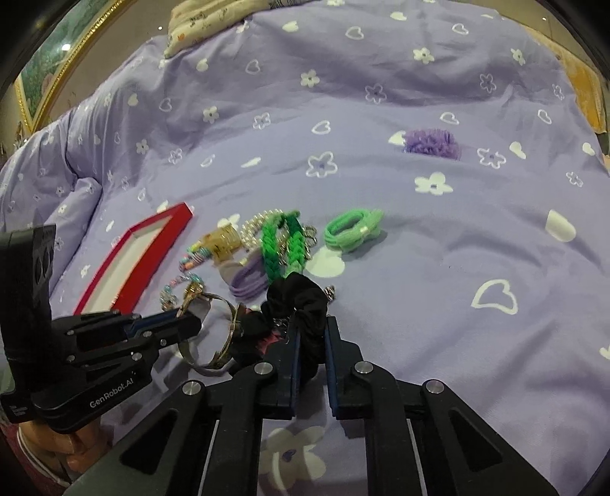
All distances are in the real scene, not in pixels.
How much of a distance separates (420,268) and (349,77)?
16.30 inches

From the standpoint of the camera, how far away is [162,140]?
0.467 metres

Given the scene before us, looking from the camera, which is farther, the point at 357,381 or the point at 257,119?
the point at 257,119

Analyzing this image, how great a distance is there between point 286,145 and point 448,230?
30.2 cm

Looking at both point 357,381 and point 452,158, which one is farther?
point 452,158

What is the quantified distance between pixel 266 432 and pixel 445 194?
0.248 m

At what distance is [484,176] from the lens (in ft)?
0.632

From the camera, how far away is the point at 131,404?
130 millimetres

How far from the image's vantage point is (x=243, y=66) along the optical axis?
0.388m

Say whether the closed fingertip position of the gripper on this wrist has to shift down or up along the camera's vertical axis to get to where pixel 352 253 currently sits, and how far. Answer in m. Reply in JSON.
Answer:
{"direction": "up", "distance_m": 0.044}

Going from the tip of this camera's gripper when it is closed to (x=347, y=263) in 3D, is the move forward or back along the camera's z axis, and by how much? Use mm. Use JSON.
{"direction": "forward", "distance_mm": 58}

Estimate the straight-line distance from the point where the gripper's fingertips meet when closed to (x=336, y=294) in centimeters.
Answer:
4.8

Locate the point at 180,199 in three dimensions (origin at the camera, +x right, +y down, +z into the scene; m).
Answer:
(-0.255, -0.123, 0.402)

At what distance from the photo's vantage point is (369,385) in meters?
0.067

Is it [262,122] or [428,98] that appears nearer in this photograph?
[428,98]

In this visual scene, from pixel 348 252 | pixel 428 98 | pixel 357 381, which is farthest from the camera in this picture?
pixel 428 98

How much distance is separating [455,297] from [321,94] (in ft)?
1.490

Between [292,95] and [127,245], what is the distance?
0.471m

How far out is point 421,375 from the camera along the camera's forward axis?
0.098 meters

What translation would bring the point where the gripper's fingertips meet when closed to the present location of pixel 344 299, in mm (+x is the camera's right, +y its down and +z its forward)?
(23, -9, 37)

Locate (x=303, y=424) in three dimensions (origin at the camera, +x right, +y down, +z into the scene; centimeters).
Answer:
(-0.4, 8.8, 10.5)

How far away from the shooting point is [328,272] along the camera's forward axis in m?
0.188

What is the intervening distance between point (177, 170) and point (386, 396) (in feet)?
1.925

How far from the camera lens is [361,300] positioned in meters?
0.161

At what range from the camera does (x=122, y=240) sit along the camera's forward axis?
0.375 metres

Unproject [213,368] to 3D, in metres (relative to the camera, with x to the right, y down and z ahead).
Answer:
(-0.069, 0.076, 0.145)

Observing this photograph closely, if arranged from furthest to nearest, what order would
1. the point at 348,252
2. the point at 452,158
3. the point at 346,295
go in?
the point at 452,158, the point at 348,252, the point at 346,295
